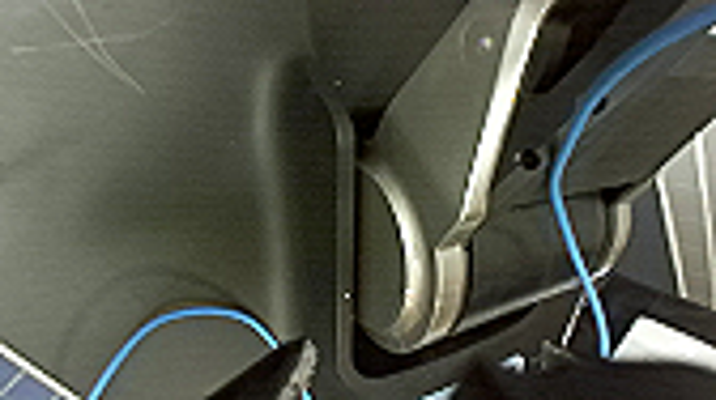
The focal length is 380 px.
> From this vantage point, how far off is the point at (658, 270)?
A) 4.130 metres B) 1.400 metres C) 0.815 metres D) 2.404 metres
B
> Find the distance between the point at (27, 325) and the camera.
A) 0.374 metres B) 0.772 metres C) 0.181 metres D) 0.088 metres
C
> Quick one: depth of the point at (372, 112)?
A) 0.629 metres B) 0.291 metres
B
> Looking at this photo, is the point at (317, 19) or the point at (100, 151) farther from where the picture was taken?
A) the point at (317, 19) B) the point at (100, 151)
A
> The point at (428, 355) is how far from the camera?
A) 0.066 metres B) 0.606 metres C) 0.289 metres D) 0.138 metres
C
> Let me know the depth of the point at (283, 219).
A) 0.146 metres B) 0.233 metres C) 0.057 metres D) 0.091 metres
B
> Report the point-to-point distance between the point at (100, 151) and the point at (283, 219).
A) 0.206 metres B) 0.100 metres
B
